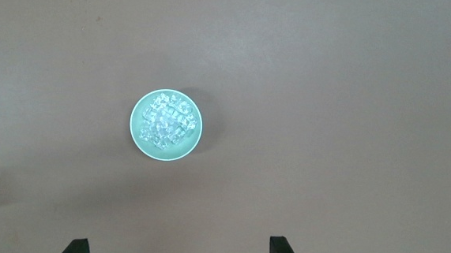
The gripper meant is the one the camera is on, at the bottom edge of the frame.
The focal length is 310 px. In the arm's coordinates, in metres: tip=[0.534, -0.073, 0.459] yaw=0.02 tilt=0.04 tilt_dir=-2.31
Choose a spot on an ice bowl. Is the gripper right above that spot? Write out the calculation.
Ice bowl: pixel (167, 125)
Where the gripper would land: (198, 131)
Error right in the image ~ -0.062 m
Error up in the image ~ 0.009 m
Image right, in the arm's axes = (cos(yaw), sin(yaw)) = (cos(0.02), sin(0.02)) = (1.000, 0.020)
Image up, in the arm's axes = (-sin(yaw), cos(yaw)) = (-0.020, 1.000)
Move = error right * image right + error up * image up = -0.062 * (1.000, 0.020) + 0.009 * (-0.020, 1.000) = (-0.062, 0.008) m
New position = tip + move = (0.534, -0.073) + (-0.062, 0.008) = (0.472, -0.065) m
Length of the move = sqrt((-0.062)**2 + 0.008**2) = 0.063 m
Lined up (within 0.02 m)? 0.063 >= 0.02, so no
